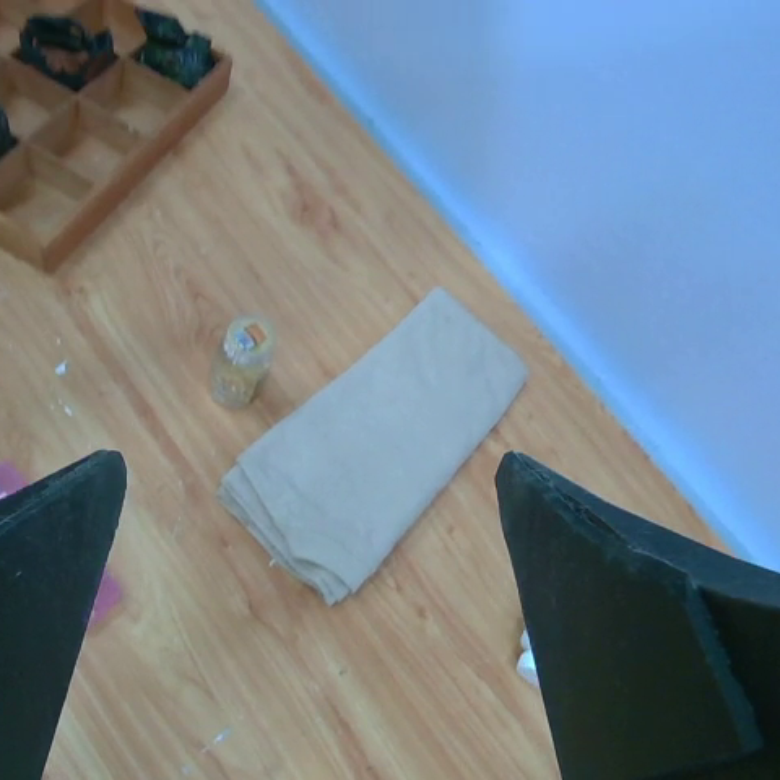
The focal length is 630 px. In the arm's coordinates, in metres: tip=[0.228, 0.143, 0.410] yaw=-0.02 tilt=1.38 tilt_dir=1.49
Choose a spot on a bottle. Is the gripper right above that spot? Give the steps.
Bottle: pixel (241, 364)
Going straight down, the gripper lands at: (175, 652)
Offset right in the image ≈ 0.022 m
Offset up in the image ≈ 0.214 m
Image right, in the arm's axes = (cos(yaw), sin(yaw)) = (cos(-0.02), sin(-0.02)) = (1.000, -0.020)
Image up, in the arm's axes = (-sin(yaw), cos(yaw)) = (0.020, 1.000)
Move = offset right * image right + offset up * image up = 0.022 * (1.000, -0.020) + 0.214 * (0.020, 1.000) = (0.026, 0.214) m
Target = tip + move = (0.228, 0.143) + (0.026, 0.214) = (0.254, 0.357) m
Length of the move = sqrt(0.026^2 + 0.214^2) = 0.216 m
Lined up (within 0.02 m)? 0.216 >= 0.02, so no
